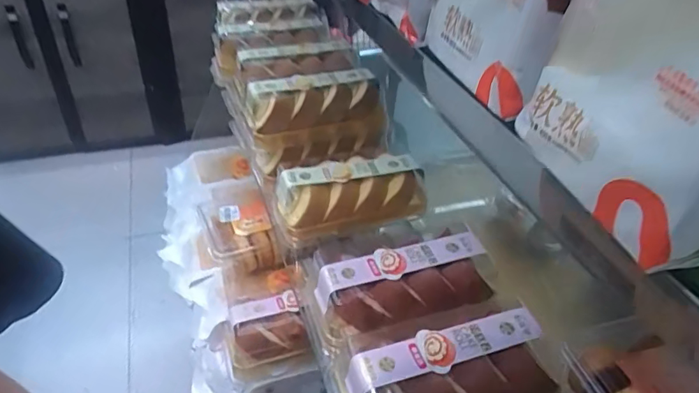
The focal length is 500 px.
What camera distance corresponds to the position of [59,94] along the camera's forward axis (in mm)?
2055

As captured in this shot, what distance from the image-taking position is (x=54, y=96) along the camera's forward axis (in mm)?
2046

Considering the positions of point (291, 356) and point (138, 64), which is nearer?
point (291, 356)

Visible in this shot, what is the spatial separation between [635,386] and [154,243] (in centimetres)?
182.1

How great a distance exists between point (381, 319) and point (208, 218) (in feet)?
1.248

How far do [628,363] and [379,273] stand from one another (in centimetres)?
24.1

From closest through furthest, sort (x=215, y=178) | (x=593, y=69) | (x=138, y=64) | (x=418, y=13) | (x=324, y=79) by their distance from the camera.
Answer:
(x=593, y=69) → (x=418, y=13) → (x=324, y=79) → (x=215, y=178) → (x=138, y=64)

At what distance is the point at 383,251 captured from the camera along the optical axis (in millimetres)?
547

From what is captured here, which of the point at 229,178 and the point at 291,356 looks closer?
the point at 291,356

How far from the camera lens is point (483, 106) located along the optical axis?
1.080 feet

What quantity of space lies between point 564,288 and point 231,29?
0.924 meters

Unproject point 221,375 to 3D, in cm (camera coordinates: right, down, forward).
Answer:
(-17.6, 24.6, 68.9)

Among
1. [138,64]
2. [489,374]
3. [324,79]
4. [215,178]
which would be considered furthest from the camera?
[138,64]

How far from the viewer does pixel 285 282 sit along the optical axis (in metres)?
0.735

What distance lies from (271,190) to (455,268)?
0.301 meters

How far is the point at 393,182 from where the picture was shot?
680 mm

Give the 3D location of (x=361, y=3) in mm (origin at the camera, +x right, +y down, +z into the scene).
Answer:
(12, -192, 500)

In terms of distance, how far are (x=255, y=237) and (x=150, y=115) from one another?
1.720 meters

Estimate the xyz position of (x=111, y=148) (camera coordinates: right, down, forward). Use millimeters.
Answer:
(-1030, -206, 2173)

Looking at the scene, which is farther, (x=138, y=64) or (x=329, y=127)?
(x=138, y=64)

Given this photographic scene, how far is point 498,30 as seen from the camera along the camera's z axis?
32.7cm

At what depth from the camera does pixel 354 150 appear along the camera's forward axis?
0.714 meters

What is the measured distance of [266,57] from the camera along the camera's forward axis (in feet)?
2.610
